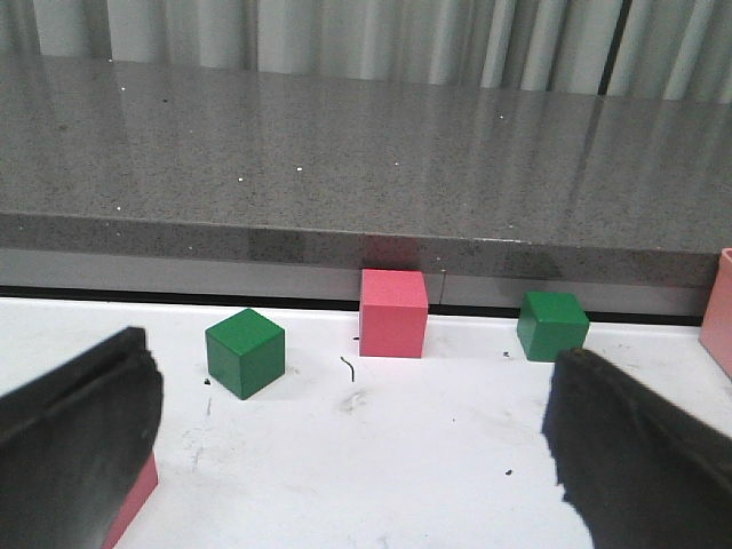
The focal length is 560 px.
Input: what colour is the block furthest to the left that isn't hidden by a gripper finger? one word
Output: green
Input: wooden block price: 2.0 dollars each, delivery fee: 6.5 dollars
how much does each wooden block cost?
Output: 2.0 dollars
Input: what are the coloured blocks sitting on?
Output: a scuffed white surface
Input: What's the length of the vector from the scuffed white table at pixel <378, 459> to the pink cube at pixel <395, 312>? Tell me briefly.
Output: Roughly 128 mm in a straight line.
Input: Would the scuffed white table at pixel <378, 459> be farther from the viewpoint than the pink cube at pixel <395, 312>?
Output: Nope.
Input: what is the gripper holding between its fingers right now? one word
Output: nothing
